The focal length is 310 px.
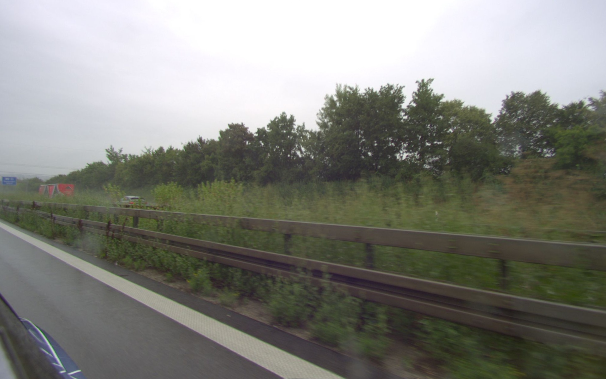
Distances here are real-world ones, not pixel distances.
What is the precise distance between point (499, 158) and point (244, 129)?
3564 cm

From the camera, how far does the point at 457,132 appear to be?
28.9m

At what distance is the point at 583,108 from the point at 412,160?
16.4 m

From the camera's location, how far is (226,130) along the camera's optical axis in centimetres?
4858

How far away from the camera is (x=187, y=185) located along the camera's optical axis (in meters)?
59.1

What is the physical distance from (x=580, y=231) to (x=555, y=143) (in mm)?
28285

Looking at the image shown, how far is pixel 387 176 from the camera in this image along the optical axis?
32.2 m

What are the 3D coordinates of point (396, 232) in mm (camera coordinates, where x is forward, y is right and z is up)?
(3740, 1165, -505)

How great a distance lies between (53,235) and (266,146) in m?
40.7

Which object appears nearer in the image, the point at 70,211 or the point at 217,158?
the point at 70,211

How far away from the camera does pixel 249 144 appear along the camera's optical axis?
164ft

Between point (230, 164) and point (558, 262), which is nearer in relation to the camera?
point (558, 262)

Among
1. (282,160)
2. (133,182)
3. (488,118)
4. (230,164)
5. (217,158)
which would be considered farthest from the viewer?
(133,182)

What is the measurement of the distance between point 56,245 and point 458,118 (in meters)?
30.9

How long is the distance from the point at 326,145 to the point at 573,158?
72.8 ft

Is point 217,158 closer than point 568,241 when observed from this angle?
No

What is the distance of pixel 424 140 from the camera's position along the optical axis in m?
31.4

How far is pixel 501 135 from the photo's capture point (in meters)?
26.9

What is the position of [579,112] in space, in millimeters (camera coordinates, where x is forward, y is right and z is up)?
(25638, 22909, 5964)

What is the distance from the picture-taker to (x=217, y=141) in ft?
170

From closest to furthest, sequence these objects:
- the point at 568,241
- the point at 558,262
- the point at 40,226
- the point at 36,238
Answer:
the point at 558,262, the point at 568,241, the point at 36,238, the point at 40,226

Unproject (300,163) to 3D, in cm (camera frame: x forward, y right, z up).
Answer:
(4260, 36, 328)

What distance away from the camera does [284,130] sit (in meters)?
42.7
